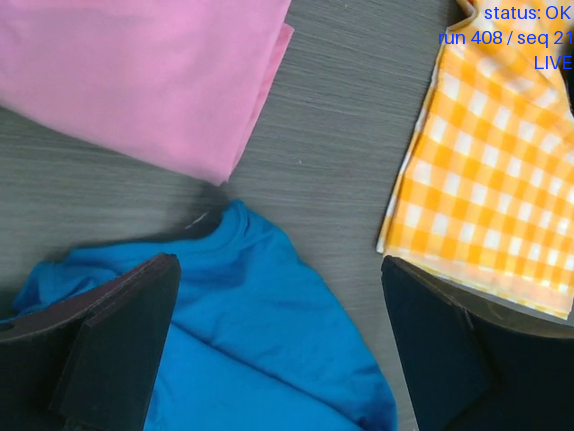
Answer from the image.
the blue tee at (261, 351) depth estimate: 13.5 inches
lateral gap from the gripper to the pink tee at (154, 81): Left 3.5 inches
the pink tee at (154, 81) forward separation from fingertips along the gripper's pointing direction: 5.7 inches
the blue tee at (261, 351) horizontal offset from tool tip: Left 0.9 inches
